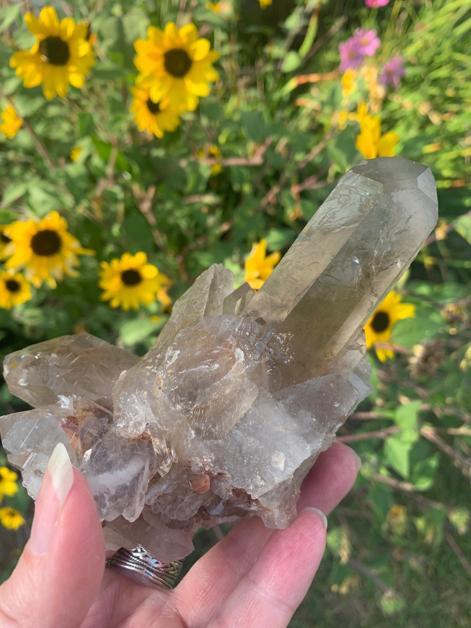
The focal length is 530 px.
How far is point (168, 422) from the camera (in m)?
0.278
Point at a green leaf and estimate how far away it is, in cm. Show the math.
Position in the image: (417, 328)
Opposite edges: (392, 339), (441, 318)
Apparent size = √((441 − 392)² + (339 − 318)²) = 53 px
Actual size ≈ 4.3 cm
Distance from the camera = focal length × actual size / apparent size = 530 × 4.3 / 53 = 43.0 cm
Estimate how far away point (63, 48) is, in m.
0.390
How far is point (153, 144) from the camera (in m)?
0.507
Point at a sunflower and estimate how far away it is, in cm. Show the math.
Position in the image: (54, 54)
Opposite edges: (50, 99), (52, 7)
Apparent size = √((52 − 50)² + (99 − 7)²) = 92 px
Actual size ≈ 6.7 cm
Distance from the camera = focal length × actual size / apparent size = 530 × 6.7 / 92 = 38.6 cm
